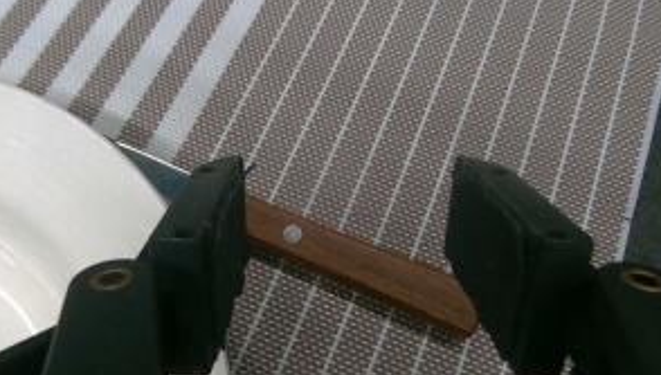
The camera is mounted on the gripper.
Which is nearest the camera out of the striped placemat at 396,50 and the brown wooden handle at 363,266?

The brown wooden handle

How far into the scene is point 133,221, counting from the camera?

12.5 cm

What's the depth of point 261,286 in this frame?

15.9 cm

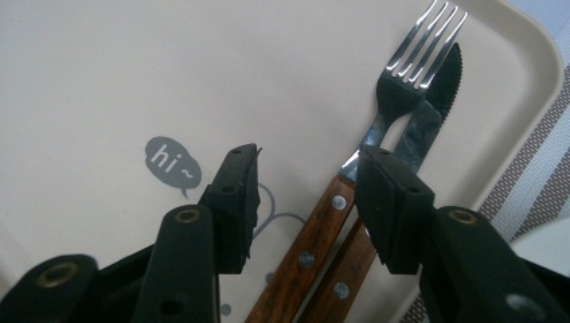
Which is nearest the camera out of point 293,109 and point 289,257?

Point 289,257

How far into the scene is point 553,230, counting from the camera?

9.8 cm

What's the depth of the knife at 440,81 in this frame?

14.9 cm

